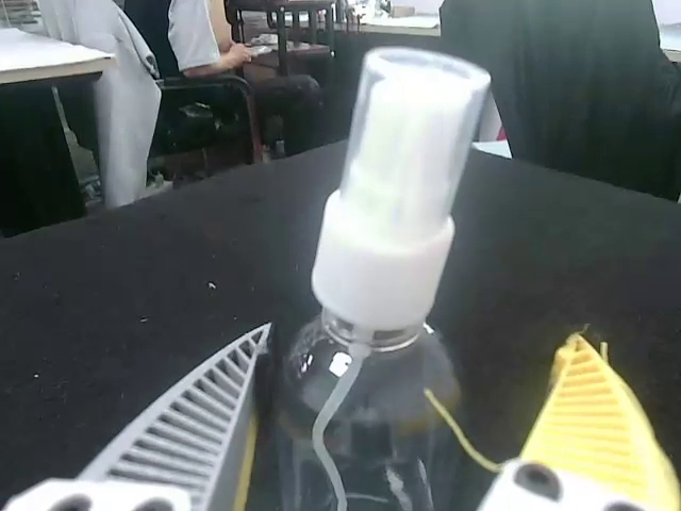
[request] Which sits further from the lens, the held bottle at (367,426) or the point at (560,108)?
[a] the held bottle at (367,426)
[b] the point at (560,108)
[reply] [b] the point at (560,108)
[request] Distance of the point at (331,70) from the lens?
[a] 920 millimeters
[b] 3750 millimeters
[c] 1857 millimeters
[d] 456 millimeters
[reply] [c] 1857 millimeters
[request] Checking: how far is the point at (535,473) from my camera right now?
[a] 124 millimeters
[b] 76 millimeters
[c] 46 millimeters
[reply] [b] 76 millimeters
